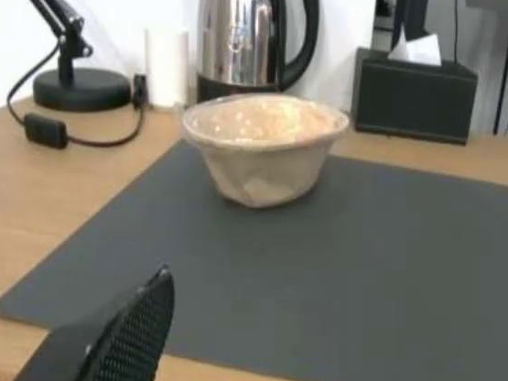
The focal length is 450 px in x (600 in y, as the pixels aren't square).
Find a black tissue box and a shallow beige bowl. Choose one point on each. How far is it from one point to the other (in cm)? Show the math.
Black tissue box: at (402, 98), depth: about 75.7 cm
Shallow beige bowl: at (264, 144), depth: about 42.2 cm
Gap in the image plane: about 21.9 cm
Depth gap = 75.7 - 42.2 = 33.5 cm
Total distance = sqrt(gap in the image plane^2 + depth gap^2) = sqrt(21.9^2 + 33.5^2) = 40.0 cm
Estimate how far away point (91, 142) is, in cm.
56.5
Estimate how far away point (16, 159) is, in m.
0.518
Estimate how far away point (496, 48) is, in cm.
264.6
